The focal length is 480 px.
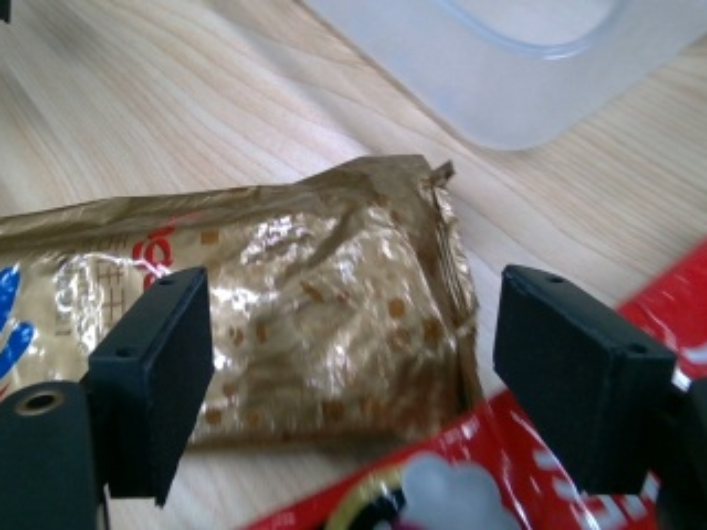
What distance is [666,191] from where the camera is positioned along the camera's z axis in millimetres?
168

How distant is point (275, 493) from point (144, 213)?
0.312 feet

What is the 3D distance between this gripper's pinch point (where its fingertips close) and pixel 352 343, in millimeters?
17

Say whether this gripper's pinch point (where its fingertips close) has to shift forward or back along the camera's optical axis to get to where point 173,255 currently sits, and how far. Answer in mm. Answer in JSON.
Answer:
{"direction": "forward", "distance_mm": 18}

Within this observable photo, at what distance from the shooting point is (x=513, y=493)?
99 mm

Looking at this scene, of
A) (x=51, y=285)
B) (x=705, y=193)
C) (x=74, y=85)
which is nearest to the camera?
(x=51, y=285)

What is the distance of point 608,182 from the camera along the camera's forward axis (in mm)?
170

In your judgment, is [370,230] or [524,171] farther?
[524,171]

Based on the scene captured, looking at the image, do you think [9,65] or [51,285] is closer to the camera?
[51,285]

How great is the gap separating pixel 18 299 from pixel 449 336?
11.8cm

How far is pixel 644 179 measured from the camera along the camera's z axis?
0.559 feet

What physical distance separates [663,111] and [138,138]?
0.653ft

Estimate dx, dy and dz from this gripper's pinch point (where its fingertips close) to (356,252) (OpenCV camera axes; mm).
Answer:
(1, -10, 17)

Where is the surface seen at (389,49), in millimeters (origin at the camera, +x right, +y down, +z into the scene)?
(14, -87, 195)

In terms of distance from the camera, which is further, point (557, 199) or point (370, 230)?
point (557, 199)

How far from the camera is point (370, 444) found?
0.440 ft

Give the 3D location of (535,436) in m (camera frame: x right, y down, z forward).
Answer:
(0.038, 0.036, 0.104)

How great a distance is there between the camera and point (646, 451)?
6.9 cm

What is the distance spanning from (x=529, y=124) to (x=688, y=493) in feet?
0.405

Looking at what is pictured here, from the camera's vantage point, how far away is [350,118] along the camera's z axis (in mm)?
187

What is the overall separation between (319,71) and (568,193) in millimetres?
108

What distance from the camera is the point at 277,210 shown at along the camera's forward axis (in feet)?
0.457

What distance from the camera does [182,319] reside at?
7.6cm

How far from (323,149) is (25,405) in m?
0.141

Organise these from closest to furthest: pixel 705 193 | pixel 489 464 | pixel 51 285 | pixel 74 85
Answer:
pixel 489 464
pixel 51 285
pixel 705 193
pixel 74 85

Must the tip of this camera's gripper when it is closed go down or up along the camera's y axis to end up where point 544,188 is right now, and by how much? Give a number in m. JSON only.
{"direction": "up", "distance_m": 0.033}

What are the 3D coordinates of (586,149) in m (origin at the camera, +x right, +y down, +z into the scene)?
(0.082, -0.041, 0.177)
